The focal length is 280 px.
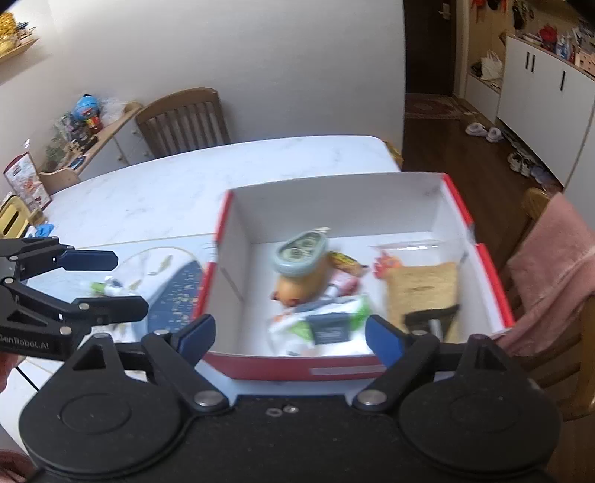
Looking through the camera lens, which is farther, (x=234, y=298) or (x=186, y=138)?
(x=186, y=138)

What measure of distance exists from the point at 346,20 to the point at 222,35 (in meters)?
0.523

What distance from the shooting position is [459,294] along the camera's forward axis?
275 mm

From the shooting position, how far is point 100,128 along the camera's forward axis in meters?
1.011

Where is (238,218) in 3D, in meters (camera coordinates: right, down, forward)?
(-0.070, -0.047, 0.357)

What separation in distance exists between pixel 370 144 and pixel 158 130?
3.632ft

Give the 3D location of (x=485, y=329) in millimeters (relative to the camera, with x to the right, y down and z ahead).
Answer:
(182, 72, 209)

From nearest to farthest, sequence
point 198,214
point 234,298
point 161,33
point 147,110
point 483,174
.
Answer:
point 234,298, point 198,214, point 161,33, point 147,110, point 483,174

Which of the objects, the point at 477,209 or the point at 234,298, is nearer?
the point at 234,298

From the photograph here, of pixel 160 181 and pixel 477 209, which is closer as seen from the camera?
pixel 160 181

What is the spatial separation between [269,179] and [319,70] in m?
0.852

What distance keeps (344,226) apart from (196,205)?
11.36 inches

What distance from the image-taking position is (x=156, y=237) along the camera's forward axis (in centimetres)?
46.6

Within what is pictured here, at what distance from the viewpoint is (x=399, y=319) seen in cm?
23.7

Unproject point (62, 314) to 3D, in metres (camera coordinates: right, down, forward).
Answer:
(-0.134, 0.036, 0.117)

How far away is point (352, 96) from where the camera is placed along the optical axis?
1.109m

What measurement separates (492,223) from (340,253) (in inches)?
55.26

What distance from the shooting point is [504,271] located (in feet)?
1.695

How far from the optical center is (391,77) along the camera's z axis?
101.4cm

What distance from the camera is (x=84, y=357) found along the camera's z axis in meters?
0.065

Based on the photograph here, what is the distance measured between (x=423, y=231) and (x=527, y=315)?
11.25 inches

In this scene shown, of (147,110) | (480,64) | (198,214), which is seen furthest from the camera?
(480,64)

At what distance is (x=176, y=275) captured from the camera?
402mm
